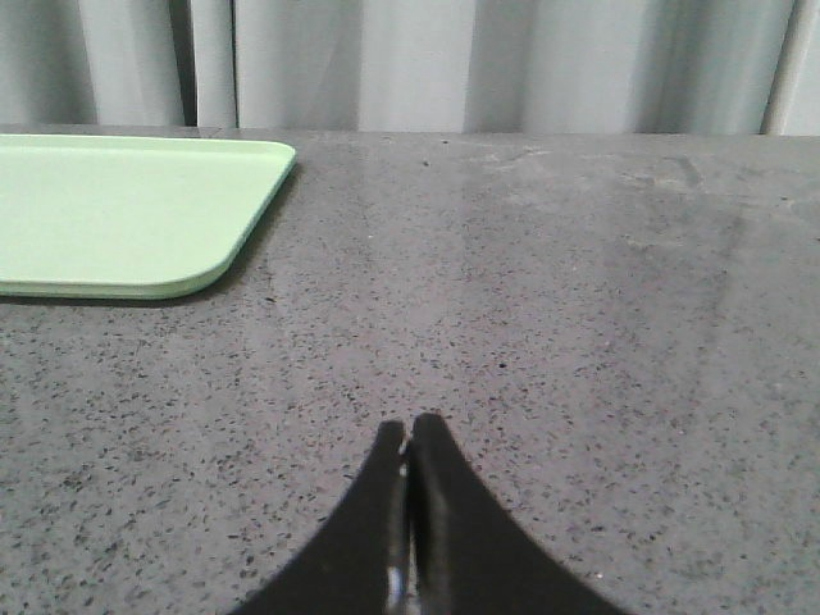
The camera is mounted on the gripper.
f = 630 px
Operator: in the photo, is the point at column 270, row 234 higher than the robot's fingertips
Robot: Yes.
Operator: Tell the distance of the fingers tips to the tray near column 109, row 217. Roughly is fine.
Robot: It's 14 inches.
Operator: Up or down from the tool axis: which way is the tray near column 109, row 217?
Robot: Shift down.
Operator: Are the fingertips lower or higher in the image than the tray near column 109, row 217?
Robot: In the image, the fingertips appear lower than the tray near column 109, row 217.
